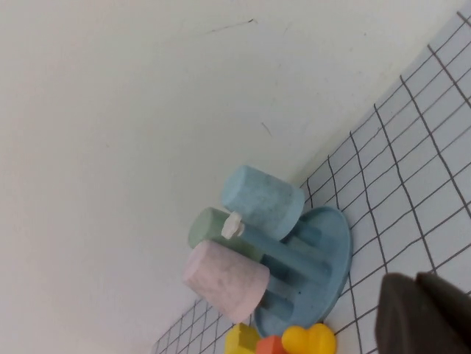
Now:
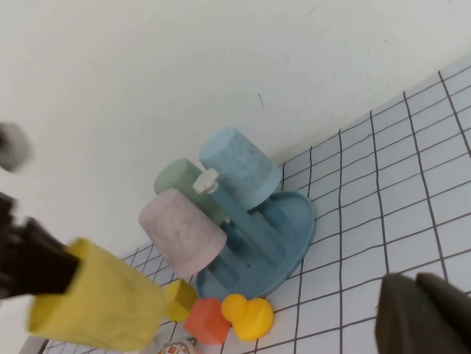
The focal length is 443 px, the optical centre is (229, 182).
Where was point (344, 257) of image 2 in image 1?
[387, 260]
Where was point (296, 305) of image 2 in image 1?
[355, 322]
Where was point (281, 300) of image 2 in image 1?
[339, 320]
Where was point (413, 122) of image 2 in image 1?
[418, 104]
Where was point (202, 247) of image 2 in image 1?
[247, 289]
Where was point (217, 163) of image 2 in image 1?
[239, 204]
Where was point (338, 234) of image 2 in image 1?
[376, 238]
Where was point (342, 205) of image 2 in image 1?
[372, 207]
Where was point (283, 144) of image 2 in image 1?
[301, 161]
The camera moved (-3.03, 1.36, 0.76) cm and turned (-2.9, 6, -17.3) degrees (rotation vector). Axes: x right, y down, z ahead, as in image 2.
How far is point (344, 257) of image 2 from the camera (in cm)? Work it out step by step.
Same point in image 1: (387, 260)
Lens distortion: small
Corrected for the turn = (387, 260) rotated by (2.9, -6, 17.3) degrees = (310, 270)
Parallax in x = 310 - 344 = -34 px
Pixels from centre = 310 - 229 = 81 px
Depth = (focal length × move right - pixels from centre × move ahead) / parallax = (443 × (-3.03) - 81 × 0.76) / (-34) = (-1342.29 - 61.56) / (-34) = -1403.85 / (-34) = 41.3 cm
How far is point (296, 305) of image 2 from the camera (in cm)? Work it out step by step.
Same point in image 1: (355, 322)
Lens distortion: small
Corrected for the turn = (355, 322) rotated by (2.9, -6, 17.3) degrees = (263, 319)
Parallax in x = 263 - 296 = -33 px
Pixels from centre = 263 - 229 = 34 px
Depth = (focal length × move right - pixels from centre × move ahead) / parallax = (443 × (-3.03) - 34 × 0.76) / (-33) = (-1342.29 - 25.84) / (-33) = -1368.13 / (-33) = 41.5 cm
